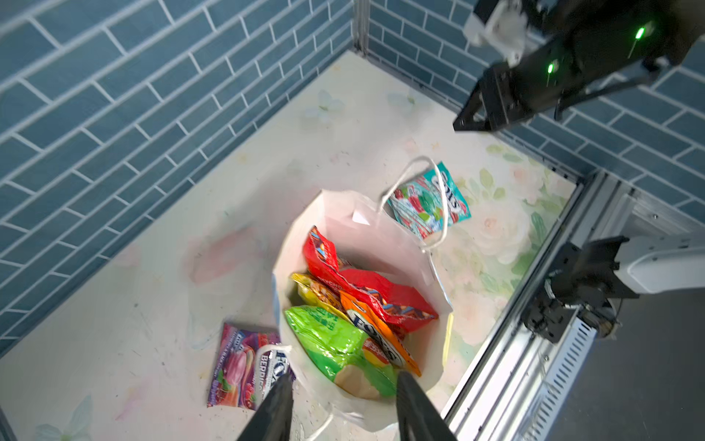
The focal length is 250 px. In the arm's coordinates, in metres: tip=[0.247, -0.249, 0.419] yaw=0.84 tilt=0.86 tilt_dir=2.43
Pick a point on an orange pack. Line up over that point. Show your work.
Orange pack: at (377, 332)
Going straight down, the gripper lands at: (343, 361)
Offset right in the picture ≈ 0.046 m
Offset up in the picture ≈ 0.031 m
Picture right, in the arm's axes = (cos(yaw), sin(yaw)) = (cos(0.84), sin(0.84)) = (0.667, 0.745)
Picture up, in the arm's axes = (-sin(yaw), cos(yaw)) = (-0.745, 0.667)
Move = offset right · picture right + offset up · picture up = 0.046 · (0.667, 0.745) + 0.031 · (-0.745, 0.667) = (0.008, 0.055) m
New position = tip + move = (0.247, -0.249) + (0.008, 0.055) = (0.255, -0.194) m
Distance to move = √(0.008² + 0.055²) = 0.056 m
Lined up already (within 0.02 m)? 0.056 ≥ 0.02, so no
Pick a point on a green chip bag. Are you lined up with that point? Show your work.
Green chip bag: at (335, 344)
Going straight down, the gripper lands at: (343, 361)
Offset right in the picture ≈ -0.010 m
Offset up in the picture ≈ 0.018 m
Picture right, in the arm's axes = (cos(yaw), sin(yaw)) = (cos(0.84), sin(0.84)) = (0.667, 0.745)
Picture up, in the arm's axes = (-sin(yaw), cos(yaw)) = (-0.745, 0.667)
Move = offset right · picture right + offset up · picture up = -0.010 · (0.667, 0.745) + 0.018 · (-0.745, 0.667) = (-0.020, 0.005) m
New position = tip + move = (0.247, -0.249) + (-0.020, 0.005) = (0.227, -0.244) m
Distance to move = √((-0.020)² + 0.005²) = 0.021 m
Lined up (within 0.02 m)? 0.021 ≥ 0.02, so no
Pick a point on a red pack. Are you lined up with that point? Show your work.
Red pack: at (366, 282)
Going straight down, the gripper lands at: (343, 361)
Offset right in the picture ≈ 0.033 m
Offset up in the picture ≈ 0.091 m
Picture right, in the arm's axes = (cos(yaw), sin(yaw)) = (cos(0.84), sin(0.84)) = (0.667, 0.745)
Picture up, in the arm's axes = (-sin(yaw), cos(yaw)) = (-0.745, 0.667)
Move = offset right · picture right + offset up · picture up = 0.033 · (0.667, 0.745) + 0.091 · (-0.745, 0.667) = (-0.046, 0.085) m
New position = tip + move = (0.247, -0.249) + (-0.046, 0.085) = (0.201, -0.164) m
Distance to move = √((-0.046)² + 0.085²) = 0.097 m
Lined up (within 0.02 m)? 0.097 ≥ 0.02, so no
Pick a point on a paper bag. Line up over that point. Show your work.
Paper bag: at (366, 229)
Going straight down, the gripper lands at: (343, 361)
Offset right in the picture ≈ 0.033 m
Offset up in the picture ≈ 0.156 m
Picture right, in the arm's axes = (cos(yaw), sin(yaw)) = (cos(0.84), sin(0.84)) = (0.667, 0.745)
Picture up, in the arm's axes = (-sin(yaw), cos(yaw)) = (-0.745, 0.667)
Move = offset right · picture right + offset up · picture up = 0.033 · (0.667, 0.745) + 0.156 · (-0.745, 0.667) = (-0.094, 0.129) m
New position = tip + move = (0.247, -0.249) + (-0.094, 0.129) = (0.153, -0.120) m
Distance to move = √((-0.094)² + 0.129²) = 0.160 m
Lined up already (within 0.02 m)? 0.160 ≥ 0.02, so no
